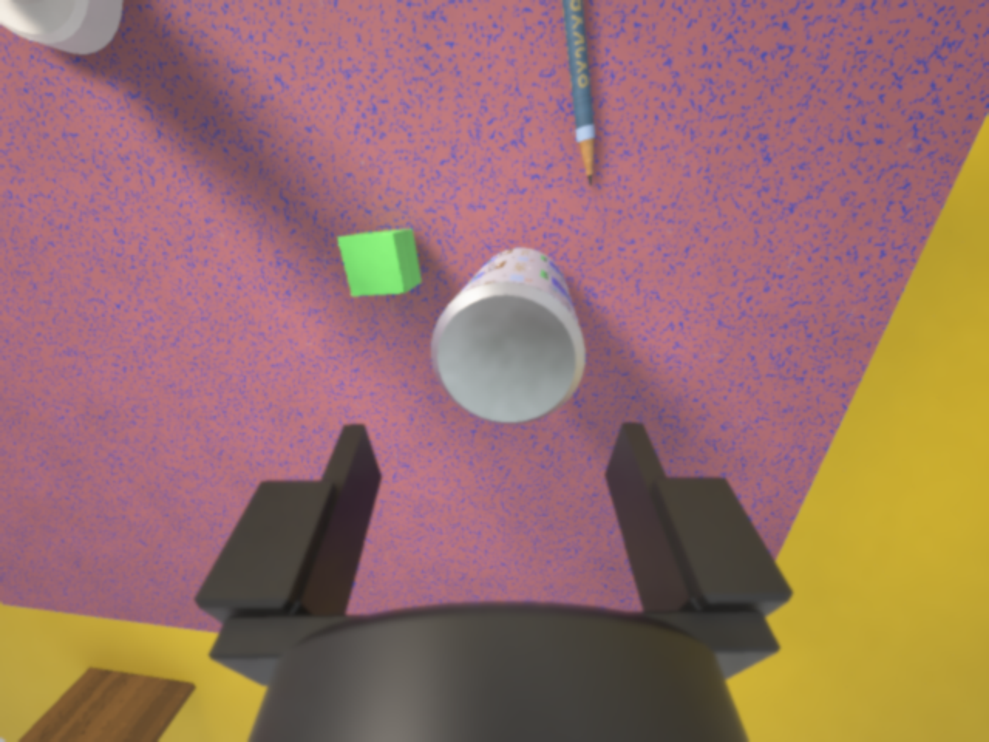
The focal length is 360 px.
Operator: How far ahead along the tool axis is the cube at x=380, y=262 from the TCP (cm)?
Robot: 15.1 cm
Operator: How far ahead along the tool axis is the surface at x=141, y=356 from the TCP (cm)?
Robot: 19.6 cm
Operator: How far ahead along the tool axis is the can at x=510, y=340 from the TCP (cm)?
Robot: 5.4 cm
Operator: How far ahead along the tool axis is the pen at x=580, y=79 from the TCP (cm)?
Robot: 18.4 cm
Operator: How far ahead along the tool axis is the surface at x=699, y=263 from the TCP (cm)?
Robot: 16.0 cm
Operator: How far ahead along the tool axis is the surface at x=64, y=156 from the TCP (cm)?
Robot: 23.2 cm
